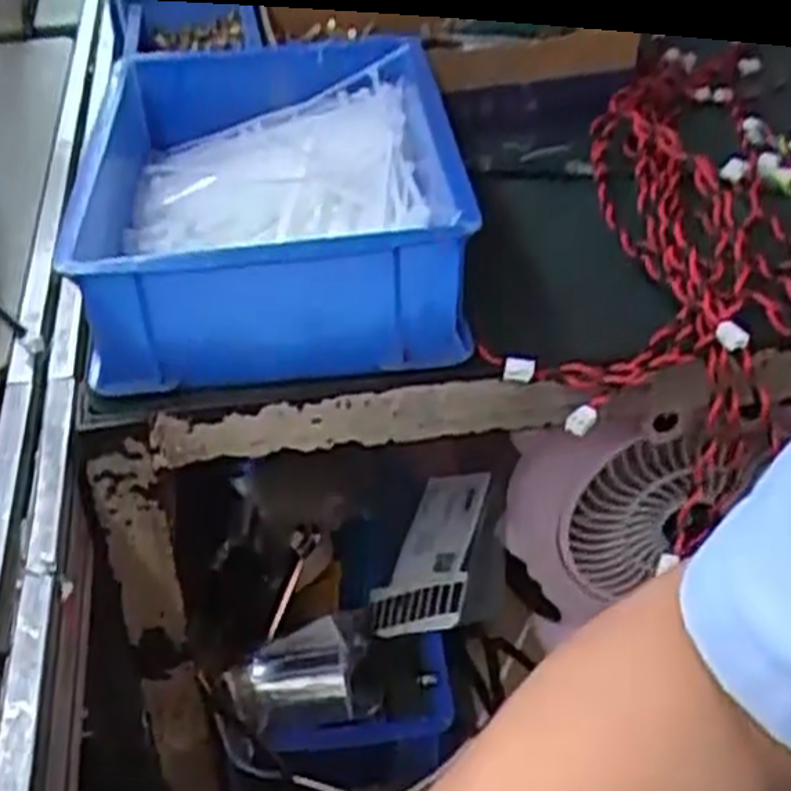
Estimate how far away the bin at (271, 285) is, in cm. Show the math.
Opposite edges: (62, 221), (482, 221)
True span ≈ 24.3 cm
Span in the image = 482 - 62 = 420 px
Focal length ≈ 1060 px
Depth = focal length * true span / span in the image = 1060 * 24.3 / 420 = 61.3 cm
